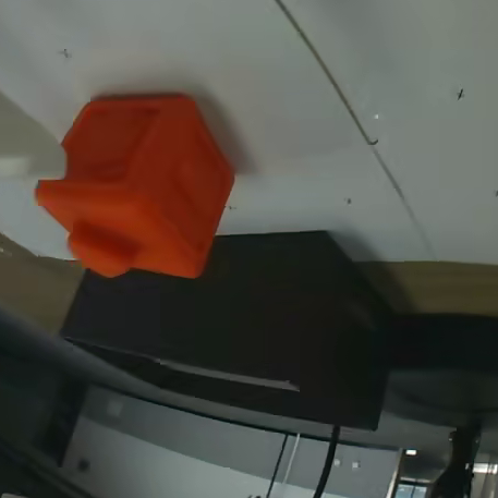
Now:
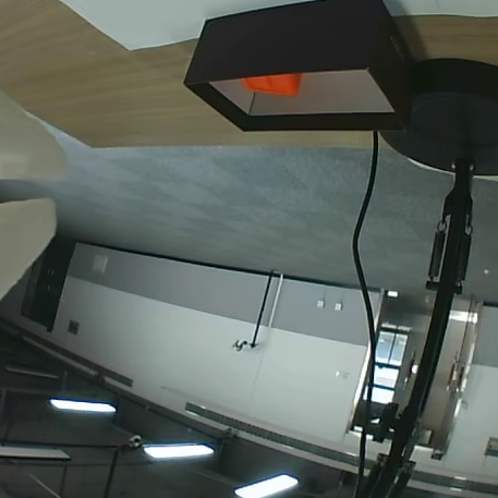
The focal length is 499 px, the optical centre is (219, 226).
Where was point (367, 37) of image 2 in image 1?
[291, 326]
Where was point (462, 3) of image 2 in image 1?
[472, 246]
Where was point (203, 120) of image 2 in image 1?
hidden
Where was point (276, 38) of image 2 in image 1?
[168, 301]
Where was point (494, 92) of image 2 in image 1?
out of view
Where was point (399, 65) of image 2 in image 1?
[359, 347]
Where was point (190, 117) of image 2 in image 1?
hidden
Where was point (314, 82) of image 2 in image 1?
hidden
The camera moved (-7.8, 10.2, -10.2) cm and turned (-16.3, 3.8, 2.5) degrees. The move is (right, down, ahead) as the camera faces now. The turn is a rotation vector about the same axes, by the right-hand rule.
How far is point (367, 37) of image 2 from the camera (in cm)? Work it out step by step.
In image 1: (291, 326)
Lens distortion: too large to triangulate
Depth ≈ 28.3 cm
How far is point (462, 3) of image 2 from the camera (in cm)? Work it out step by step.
In image 1: (472, 246)
Lens distortion: too large to triangulate
Depth ≈ 26.7 cm
